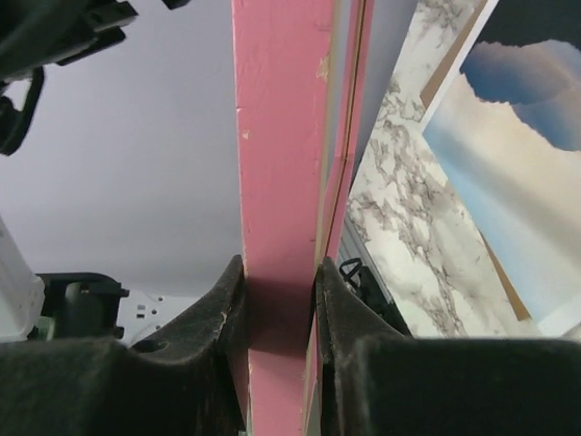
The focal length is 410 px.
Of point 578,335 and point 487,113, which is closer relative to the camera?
point 578,335

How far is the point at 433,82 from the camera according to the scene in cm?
49.3

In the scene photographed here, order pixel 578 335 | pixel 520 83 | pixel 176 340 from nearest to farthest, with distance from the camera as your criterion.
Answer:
pixel 176 340 < pixel 578 335 < pixel 520 83

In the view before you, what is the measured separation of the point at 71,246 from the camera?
74.2 cm

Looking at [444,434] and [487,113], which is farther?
[487,113]

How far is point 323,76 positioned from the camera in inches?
3.68

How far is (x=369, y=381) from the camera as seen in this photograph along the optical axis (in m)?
0.031

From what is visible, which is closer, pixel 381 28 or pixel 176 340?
pixel 176 340

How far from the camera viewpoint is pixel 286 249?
11.4cm

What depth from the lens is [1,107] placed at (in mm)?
258

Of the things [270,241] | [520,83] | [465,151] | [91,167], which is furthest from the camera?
[91,167]

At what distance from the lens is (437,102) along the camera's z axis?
0.482 m

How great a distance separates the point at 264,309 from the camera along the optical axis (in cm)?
10.4

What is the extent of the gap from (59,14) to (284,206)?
0.100 metres

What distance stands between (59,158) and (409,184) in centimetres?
53.1

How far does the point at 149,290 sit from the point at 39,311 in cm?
43.2

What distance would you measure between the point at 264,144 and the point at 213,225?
68.7cm

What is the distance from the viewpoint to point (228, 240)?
2.633 ft

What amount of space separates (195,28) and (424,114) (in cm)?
33.9

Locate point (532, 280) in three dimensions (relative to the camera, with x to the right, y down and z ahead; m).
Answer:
(0.205, 0.053, 0.336)

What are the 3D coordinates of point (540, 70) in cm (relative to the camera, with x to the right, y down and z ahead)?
(21.7, -12.8, 33.9)

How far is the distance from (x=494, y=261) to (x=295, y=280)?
1.057 feet

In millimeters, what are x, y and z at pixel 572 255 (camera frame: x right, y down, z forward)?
(217, 29, 303)
